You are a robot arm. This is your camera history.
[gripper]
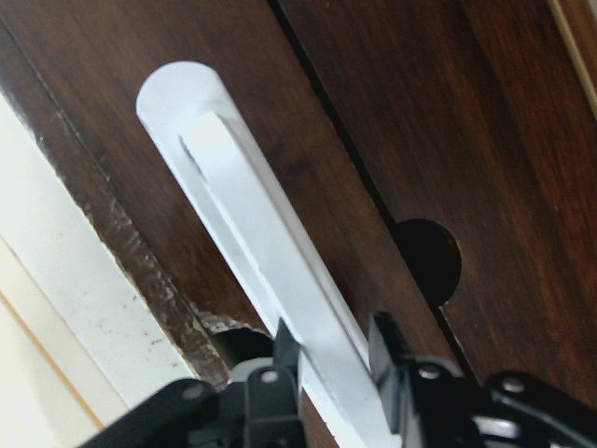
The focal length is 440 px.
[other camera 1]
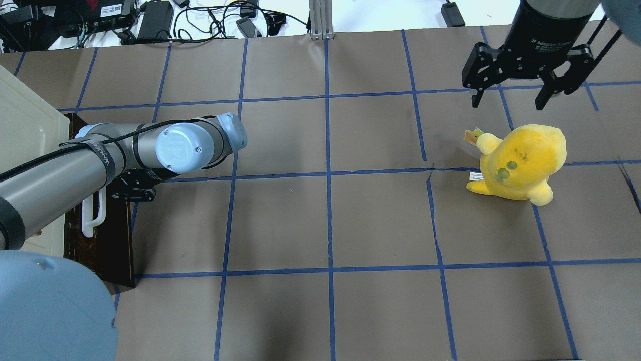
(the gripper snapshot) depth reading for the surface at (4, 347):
153 mm
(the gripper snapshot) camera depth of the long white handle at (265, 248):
134 mm
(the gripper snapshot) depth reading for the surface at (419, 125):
167 mm
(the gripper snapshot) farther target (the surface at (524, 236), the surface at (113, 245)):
the surface at (524, 236)
